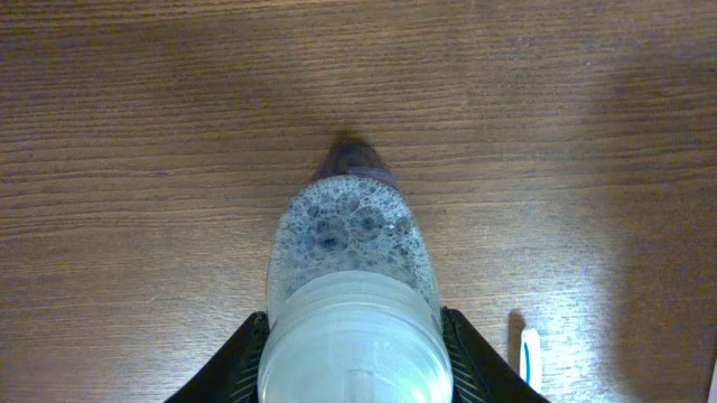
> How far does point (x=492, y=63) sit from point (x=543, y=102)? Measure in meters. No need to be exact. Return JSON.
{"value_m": 0.03}
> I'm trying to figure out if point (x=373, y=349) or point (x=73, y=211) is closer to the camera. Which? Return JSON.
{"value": "point (x=373, y=349)"}
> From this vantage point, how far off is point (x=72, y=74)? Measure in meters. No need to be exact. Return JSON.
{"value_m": 0.18}
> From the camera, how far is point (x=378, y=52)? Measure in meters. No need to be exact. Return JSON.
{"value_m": 0.18}
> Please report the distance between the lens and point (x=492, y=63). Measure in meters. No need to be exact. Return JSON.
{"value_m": 0.18}
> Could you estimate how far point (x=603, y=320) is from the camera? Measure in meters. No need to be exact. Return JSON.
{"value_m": 0.21}
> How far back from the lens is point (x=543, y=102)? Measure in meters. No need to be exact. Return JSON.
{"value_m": 0.18}
